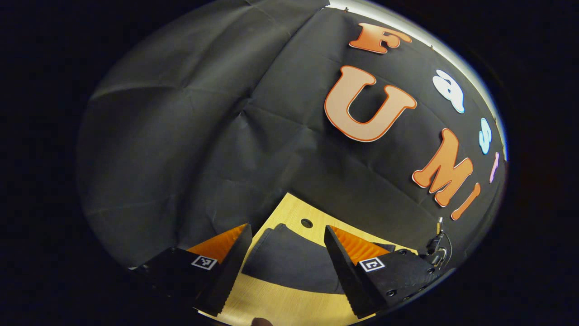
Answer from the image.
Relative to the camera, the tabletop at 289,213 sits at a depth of 0.539 metres.
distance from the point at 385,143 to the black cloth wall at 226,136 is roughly 0.622 metres
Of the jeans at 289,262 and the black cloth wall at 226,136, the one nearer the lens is the jeans.
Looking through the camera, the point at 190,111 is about 0.338 metres away.
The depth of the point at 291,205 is 0.597 metres.
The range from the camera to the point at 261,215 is 0.703 metres.
